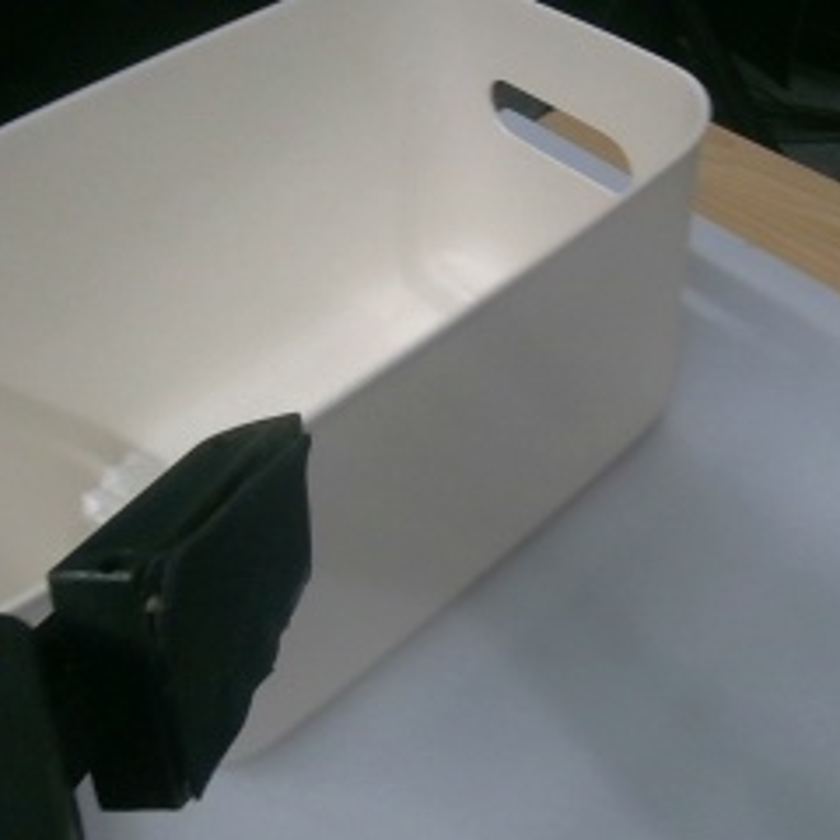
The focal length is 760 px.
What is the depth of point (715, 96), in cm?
143.9
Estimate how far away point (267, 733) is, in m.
0.253
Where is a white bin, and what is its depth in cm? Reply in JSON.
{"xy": [267, 236], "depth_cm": 34.6}
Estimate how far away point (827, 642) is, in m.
0.274
